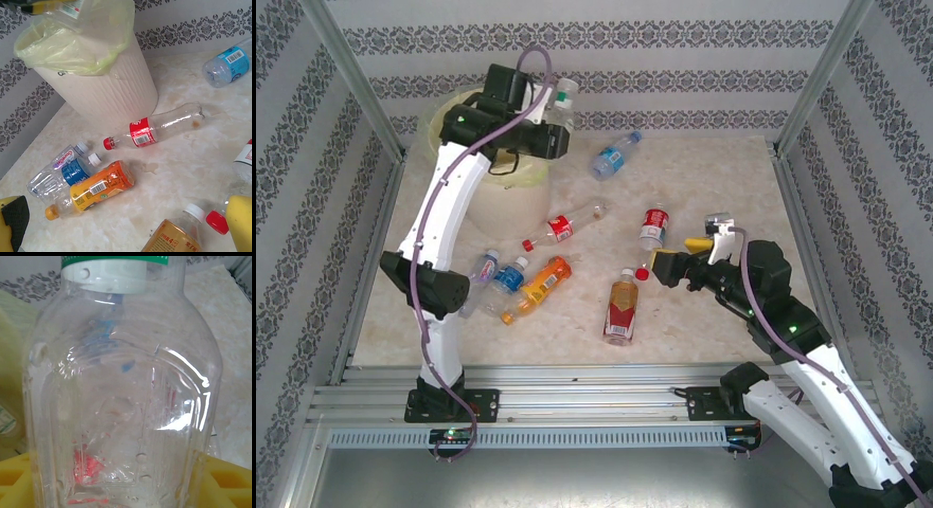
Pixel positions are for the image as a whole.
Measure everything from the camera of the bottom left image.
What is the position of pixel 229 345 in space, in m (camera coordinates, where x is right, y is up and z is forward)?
(0.277, 0.096, 0.568)

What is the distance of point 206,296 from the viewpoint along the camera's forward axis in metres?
0.608

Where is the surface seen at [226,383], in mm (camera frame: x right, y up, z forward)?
(247, -5, 524)

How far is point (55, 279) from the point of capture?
0.413 metres

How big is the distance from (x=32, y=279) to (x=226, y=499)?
45.2cm

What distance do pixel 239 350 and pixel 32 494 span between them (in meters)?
0.616

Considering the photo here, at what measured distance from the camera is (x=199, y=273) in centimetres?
63.4

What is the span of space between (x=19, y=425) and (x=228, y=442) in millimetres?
436

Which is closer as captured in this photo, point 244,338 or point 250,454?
point 250,454

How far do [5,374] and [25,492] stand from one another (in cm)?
28.6

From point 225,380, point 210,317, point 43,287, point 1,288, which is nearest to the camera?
point 1,288

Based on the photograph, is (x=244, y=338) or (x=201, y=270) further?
(x=201, y=270)

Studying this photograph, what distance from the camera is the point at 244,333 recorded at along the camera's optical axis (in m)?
0.596

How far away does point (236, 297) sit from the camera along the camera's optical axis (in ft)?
2.092

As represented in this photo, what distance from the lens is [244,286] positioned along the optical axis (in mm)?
714

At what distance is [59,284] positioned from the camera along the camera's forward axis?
428 millimetres

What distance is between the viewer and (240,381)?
0.538 m
